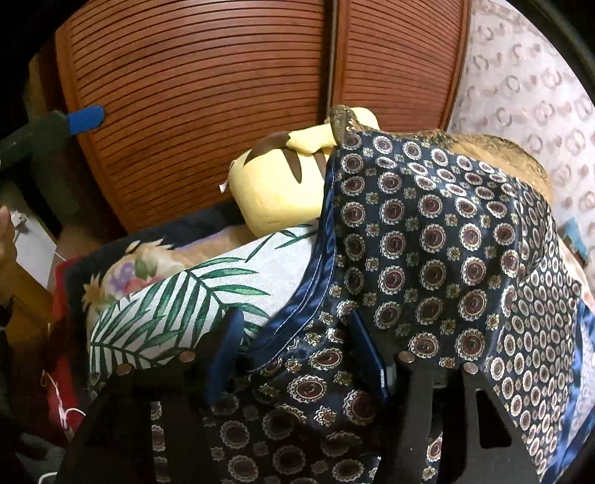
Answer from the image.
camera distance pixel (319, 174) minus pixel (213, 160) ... -23cm.
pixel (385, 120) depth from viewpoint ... 67cm.
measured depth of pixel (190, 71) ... 36cm.
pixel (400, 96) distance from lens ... 61cm.
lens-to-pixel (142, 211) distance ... 56cm.
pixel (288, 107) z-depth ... 54cm.
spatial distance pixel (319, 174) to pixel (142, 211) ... 53cm.
